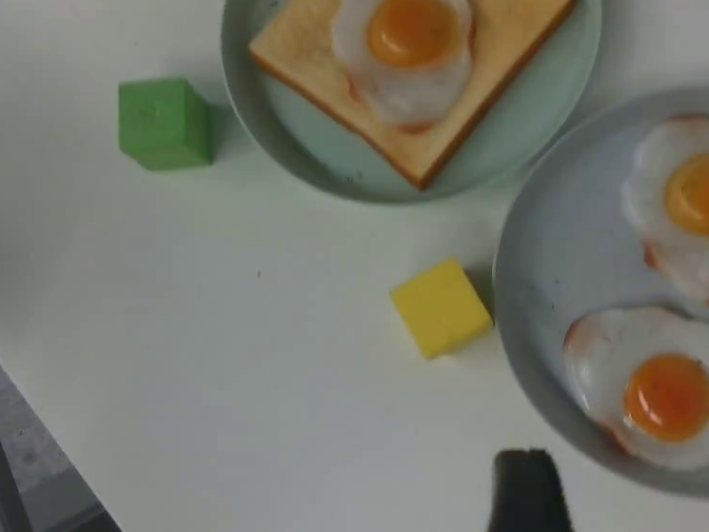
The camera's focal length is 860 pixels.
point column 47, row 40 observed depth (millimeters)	501
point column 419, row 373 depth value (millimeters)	418
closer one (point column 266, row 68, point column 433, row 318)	point column 433, row 318
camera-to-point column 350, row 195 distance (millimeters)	427
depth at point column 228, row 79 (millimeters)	448
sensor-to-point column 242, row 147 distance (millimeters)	463
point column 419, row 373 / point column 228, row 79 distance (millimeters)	178
